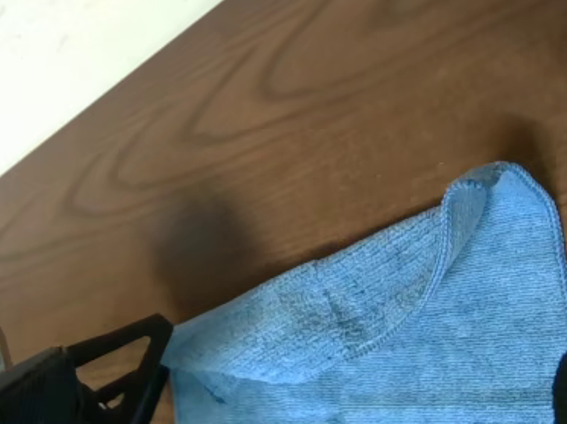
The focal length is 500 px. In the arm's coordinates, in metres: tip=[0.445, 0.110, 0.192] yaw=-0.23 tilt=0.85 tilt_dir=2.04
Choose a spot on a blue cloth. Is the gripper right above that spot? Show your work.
Blue cloth: at (365, 374)
Where the gripper would land: (536, 333)
Offset right in the picture ~ -0.099 m
Offset up in the picture ~ -0.028 m
Picture right, in the arm's axes = (cos(yaw), sin(yaw)) = (cos(-0.23), sin(-0.23)) = (0.974, -0.228)
Picture up, in the arm's axes = (-sin(yaw), cos(yaw)) = (0.228, 0.974)
Move = offset right * picture right + offset up * picture up = -0.099 * (0.974, -0.228) + (-0.028) * (0.228, 0.974) = (-0.103, -0.005) m
Goal = tip + move = (0.445, 0.110) + (-0.103, -0.005) = (0.342, 0.105) m
Length of the move = sqrt((-0.103)**2 + (-0.005)**2) = 0.103 m
Lined up (within 0.02 m)? 0.103 >= 0.02, so no
